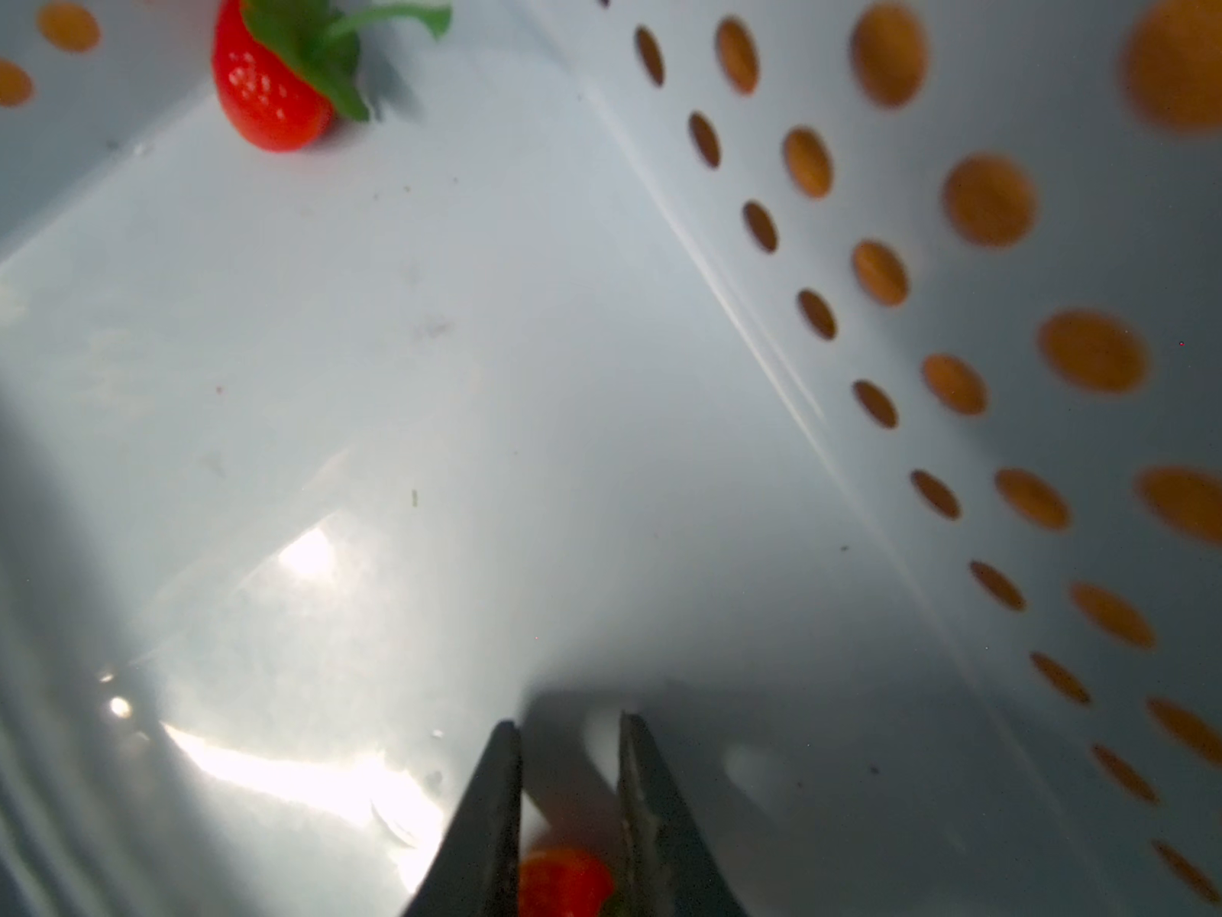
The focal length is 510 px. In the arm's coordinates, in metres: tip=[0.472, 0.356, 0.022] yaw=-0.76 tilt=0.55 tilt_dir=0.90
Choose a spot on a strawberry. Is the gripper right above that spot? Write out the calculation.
Strawberry: pixel (283, 62)
Going straight down, the gripper lands at: (552, 733)
Error right in the picture: about -0.049 m
Error up in the picture: about 0.115 m
Picture right, in the arm's axes = (cos(yaw), sin(yaw)) = (cos(-0.76), sin(-0.76)) = (0.725, -0.689)
Picture up, in the arm's axes = (-sin(yaw), cos(yaw)) = (0.689, 0.725)
Move = error right * picture right + error up * picture up = -0.049 * (0.725, -0.689) + 0.115 * (0.689, 0.725) = (0.044, 0.117) m
New position = tip + move = (0.472, 0.356) + (0.044, 0.117) = (0.516, 0.473) m
Length of the move = sqrt(0.044^2 + 0.117^2) = 0.125 m
Lined up (within 0.02 m)? 0.125 >= 0.02, so no
